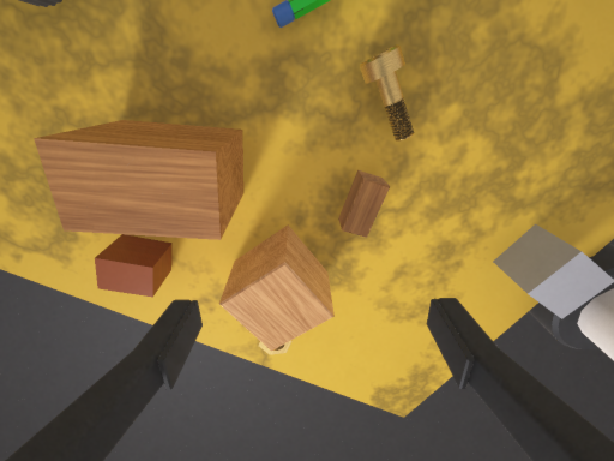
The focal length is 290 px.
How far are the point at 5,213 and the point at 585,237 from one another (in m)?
0.432

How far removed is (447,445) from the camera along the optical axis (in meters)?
1.969

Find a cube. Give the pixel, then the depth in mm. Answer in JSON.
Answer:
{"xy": [278, 289], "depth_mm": 179}

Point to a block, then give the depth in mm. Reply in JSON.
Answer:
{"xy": [362, 203], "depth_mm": 189}

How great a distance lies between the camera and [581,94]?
0.182 m

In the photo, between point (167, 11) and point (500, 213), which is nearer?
point (167, 11)

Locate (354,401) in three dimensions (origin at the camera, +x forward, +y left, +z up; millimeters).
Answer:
(1733, -280, -1009)

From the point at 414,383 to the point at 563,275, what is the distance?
177 millimetres

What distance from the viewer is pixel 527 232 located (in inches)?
8.84

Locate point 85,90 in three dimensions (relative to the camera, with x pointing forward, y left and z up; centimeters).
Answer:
(17.5, 13.2, 8.3)

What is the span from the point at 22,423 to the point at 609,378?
346.1 centimetres

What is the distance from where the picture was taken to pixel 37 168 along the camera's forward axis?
19.5 centimetres

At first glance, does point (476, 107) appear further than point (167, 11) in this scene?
Yes

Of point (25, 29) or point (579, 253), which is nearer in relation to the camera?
point (25, 29)

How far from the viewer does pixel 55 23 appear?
0.524 ft

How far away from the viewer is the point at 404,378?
298 mm

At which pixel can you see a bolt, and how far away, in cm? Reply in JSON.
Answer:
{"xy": [390, 88], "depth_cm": 16.2}

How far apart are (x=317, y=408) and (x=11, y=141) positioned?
194.4 centimetres

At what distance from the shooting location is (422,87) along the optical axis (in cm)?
17.8

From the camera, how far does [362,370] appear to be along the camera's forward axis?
29.1 centimetres
